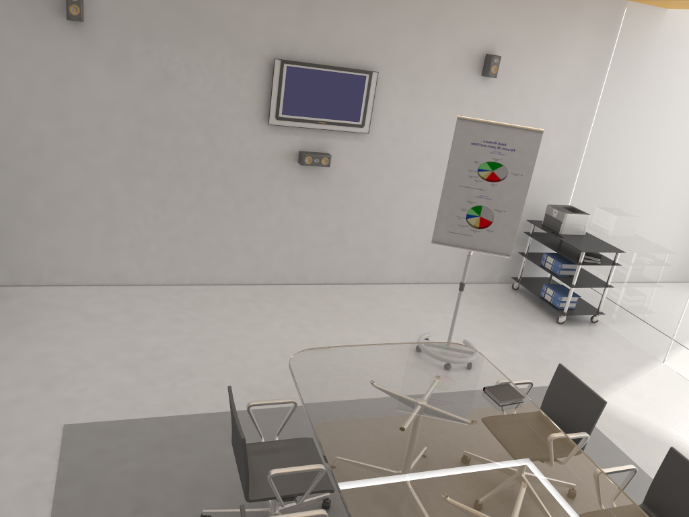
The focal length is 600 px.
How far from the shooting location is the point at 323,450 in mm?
2831

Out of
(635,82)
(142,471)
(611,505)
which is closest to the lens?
(611,505)

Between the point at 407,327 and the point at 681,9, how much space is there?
13.1 ft

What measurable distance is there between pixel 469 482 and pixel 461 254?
4.33m

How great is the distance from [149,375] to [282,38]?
310 centimetres

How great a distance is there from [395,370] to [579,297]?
3987mm

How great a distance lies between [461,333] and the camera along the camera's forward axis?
5820 mm

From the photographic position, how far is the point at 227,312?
5.53m

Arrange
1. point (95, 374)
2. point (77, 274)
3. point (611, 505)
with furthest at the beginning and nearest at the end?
point (77, 274), point (95, 374), point (611, 505)

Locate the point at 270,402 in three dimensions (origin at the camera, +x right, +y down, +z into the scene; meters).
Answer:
(-0.40, 0.79, 3.25)

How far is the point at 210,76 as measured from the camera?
17.3 feet

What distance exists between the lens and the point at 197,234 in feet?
19.0

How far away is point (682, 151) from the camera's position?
5.66 meters

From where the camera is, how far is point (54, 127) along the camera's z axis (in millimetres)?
5024

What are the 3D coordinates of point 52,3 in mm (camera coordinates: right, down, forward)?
(-2289, -1999, 4682)

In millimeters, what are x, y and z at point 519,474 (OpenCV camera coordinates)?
(842, 1039, 2867)

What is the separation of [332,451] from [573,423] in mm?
1666

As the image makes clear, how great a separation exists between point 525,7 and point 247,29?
2.81m

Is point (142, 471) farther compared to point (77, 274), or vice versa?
point (77, 274)

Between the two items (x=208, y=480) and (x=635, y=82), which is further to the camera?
(x=635, y=82)

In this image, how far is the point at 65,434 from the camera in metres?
3.71

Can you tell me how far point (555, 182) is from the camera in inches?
273

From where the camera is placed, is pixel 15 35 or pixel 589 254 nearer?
pixel 15 35
